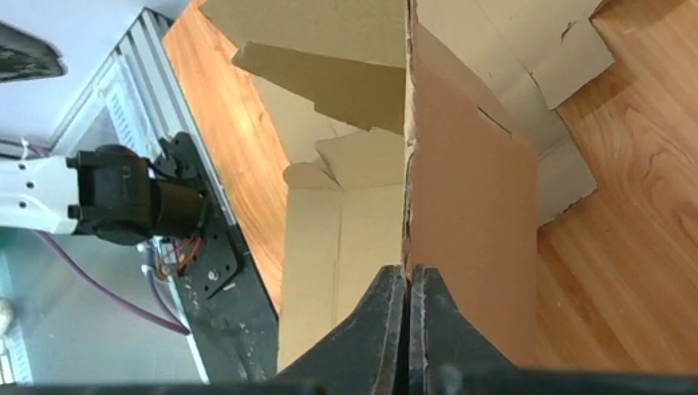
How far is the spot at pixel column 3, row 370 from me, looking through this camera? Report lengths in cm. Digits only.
92.1
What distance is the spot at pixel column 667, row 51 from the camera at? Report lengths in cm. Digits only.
38.4
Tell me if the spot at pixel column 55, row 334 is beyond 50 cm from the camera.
Yes
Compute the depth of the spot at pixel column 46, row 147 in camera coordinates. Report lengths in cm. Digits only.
92.7
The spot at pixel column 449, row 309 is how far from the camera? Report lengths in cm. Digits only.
10.7
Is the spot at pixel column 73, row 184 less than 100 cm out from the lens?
Yes
